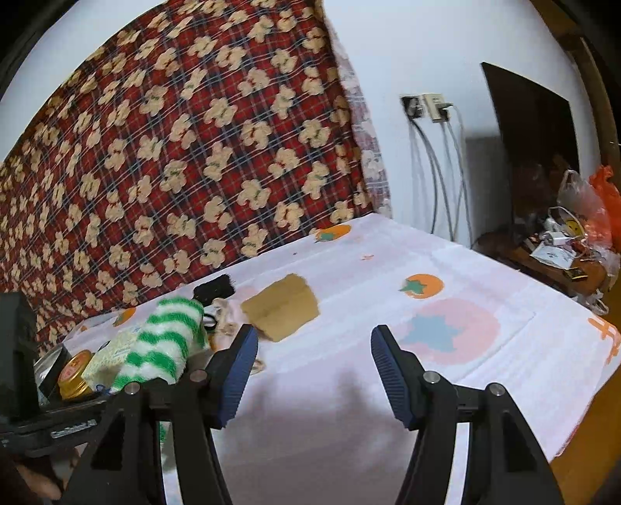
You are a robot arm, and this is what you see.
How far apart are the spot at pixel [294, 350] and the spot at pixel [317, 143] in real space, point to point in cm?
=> Around 46.6 centimeters.
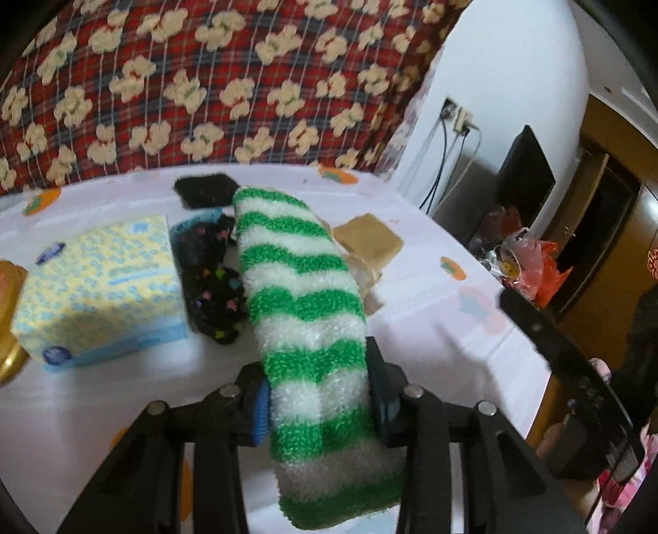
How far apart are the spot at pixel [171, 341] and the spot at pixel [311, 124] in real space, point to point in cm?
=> Around 47.7 centimeters.
